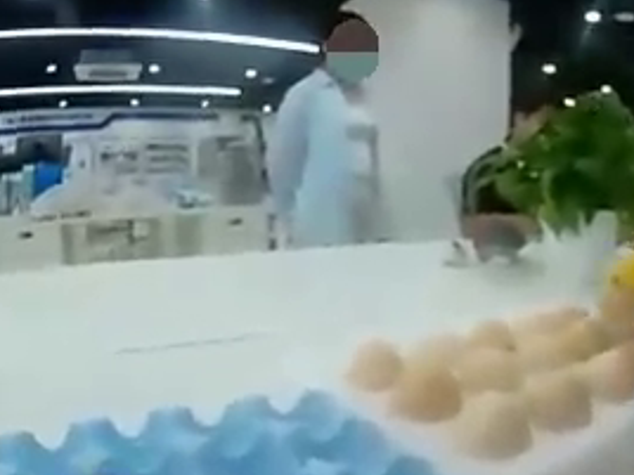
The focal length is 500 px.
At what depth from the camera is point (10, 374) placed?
38.6cm

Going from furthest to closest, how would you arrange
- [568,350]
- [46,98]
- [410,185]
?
1. [46,98]
2. [410,185]
3. [568,350]

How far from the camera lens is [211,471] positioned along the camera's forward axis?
201 millimetres

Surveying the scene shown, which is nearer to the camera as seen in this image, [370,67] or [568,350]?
[568,350]

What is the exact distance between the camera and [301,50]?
5265 millimetres

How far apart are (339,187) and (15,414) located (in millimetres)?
1591

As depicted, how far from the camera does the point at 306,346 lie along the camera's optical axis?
0.48 metres

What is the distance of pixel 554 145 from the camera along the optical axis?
30.78 inches

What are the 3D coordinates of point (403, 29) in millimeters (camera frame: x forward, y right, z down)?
(3466, 586, -1555)

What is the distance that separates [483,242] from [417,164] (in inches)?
102.42

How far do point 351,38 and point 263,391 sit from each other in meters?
1.73

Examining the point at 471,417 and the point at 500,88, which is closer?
the point at 471,417

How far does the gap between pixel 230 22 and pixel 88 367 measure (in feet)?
15.99

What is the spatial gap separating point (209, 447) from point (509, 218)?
3.002 ft

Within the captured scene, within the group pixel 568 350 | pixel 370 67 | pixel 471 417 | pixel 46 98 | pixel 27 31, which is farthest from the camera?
pixel 46 98

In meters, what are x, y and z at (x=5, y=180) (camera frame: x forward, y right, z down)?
(4.750, -3.478, -0.665)

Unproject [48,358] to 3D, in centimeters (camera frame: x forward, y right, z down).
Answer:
(43.6, -27.1, 11.1)

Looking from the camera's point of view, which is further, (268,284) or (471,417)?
(268,284)

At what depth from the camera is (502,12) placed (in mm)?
3738

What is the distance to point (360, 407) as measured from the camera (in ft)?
0.88

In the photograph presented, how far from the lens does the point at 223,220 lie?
2844 millimetres

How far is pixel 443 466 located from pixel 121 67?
262.76 inches

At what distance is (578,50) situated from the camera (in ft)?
14.06
